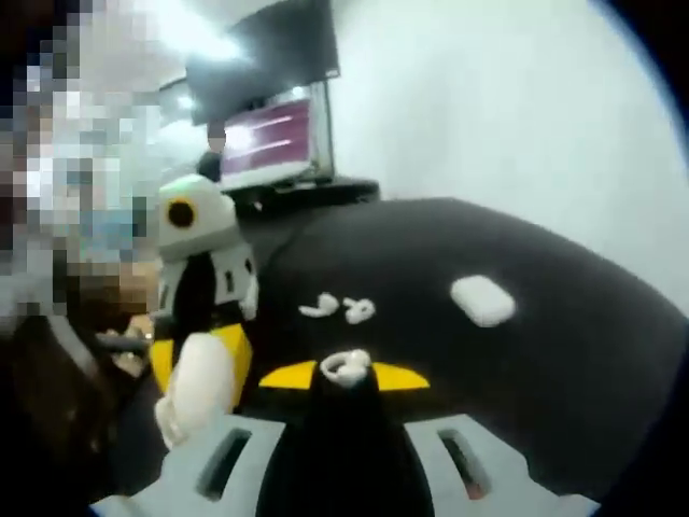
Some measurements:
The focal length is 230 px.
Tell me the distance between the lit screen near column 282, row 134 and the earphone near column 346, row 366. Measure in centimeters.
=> 70.0 centimeters
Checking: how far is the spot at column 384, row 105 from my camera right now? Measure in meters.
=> 0.957 meters
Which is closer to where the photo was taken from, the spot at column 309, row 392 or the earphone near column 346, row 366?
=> the spot at column 309, row 392
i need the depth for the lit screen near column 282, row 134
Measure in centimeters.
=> 61.4 centimeters
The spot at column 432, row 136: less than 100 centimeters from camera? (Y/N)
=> Y
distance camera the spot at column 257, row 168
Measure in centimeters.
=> 66.4 centimeters
